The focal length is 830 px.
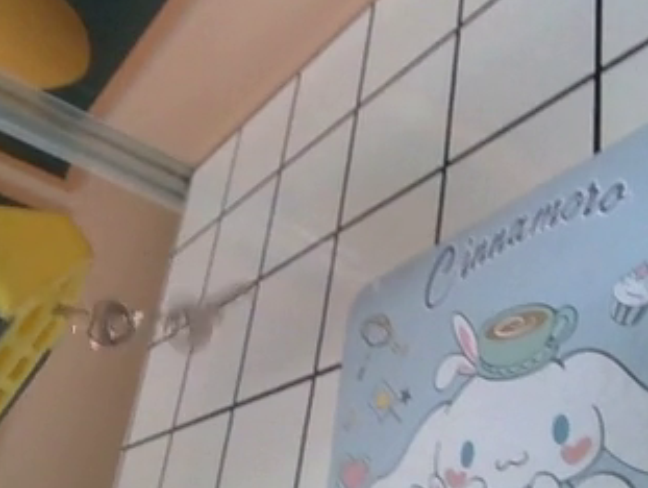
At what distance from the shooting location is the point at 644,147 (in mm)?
236

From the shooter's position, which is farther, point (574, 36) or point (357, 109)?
point (357, 109)

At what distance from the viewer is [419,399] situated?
27.2 centimetres

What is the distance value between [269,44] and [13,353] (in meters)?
0.580

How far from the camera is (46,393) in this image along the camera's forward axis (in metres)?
0.766

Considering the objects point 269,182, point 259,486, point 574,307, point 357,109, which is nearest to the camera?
point 574,307

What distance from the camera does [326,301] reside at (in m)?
0.512

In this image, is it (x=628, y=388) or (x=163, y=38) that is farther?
(x=163, y=38)

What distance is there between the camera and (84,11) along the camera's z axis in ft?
2.450

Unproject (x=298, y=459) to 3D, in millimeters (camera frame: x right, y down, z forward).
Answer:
(-14, 124, 463)

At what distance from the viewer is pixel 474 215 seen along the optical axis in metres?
0.422

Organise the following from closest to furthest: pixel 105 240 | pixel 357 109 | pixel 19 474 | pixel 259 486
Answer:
pixel 259 486 → pixel 357 109 → pixel 19 474 → pixel 105 240

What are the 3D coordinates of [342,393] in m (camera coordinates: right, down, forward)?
(0.007, 0.057, 0.313)

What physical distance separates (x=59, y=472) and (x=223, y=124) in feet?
1.243

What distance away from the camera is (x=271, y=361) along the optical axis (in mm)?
541

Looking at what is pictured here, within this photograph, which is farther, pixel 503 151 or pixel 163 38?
pixel 163 38

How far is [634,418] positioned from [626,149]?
0.264 feet

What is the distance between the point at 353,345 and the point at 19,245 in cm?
14.9

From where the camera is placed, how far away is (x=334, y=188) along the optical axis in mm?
568

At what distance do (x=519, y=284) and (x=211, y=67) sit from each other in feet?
1.915

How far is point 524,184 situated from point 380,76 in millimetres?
207

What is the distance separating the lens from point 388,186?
506 millimetres

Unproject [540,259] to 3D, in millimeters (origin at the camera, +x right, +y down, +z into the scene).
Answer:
(64, 5, 251)
